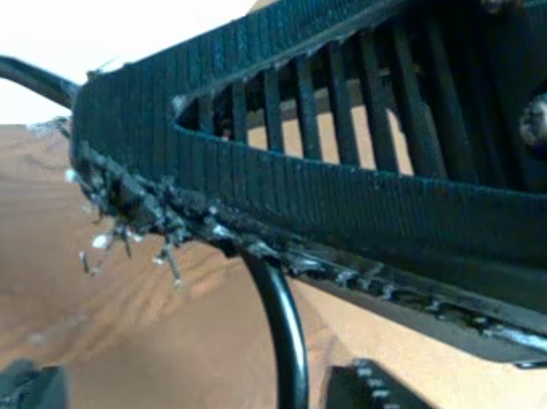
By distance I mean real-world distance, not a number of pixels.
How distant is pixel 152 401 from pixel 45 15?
46.9 centimetres

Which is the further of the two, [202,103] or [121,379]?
[121,379]

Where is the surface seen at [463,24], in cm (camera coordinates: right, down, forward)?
(2.8, -2.7, 8.2)

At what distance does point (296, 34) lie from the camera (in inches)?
2.99

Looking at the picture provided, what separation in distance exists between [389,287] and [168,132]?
0.036 metres

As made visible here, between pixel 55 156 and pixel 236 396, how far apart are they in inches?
16.63

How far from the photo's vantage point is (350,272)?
0.232ft

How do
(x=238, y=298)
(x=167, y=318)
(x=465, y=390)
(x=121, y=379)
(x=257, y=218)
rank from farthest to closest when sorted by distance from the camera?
1. (x=465, y=390)
2. (x=238, y=298)
3. (x=167, y=318)
4. (x=121, y=379)
5. (x=257, y=218)

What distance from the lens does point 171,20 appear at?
2.590ft

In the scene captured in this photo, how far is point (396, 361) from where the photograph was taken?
94.3cm

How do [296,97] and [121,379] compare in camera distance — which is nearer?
[296,97]

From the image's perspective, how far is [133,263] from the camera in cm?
70.6

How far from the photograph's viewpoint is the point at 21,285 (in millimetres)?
546

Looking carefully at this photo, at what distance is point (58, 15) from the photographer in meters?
0.606

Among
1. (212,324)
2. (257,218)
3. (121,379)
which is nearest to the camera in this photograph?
(257,218)

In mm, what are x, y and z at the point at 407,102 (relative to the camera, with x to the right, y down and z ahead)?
(19, -15, 81)

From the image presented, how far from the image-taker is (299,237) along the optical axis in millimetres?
65

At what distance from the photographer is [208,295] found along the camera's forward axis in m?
0.784

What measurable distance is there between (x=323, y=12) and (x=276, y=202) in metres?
0.030

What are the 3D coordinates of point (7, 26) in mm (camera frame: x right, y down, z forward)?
(-303, -204, 560)

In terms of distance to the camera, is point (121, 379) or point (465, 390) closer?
point (121, 379)

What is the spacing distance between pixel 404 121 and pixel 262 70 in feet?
0.074
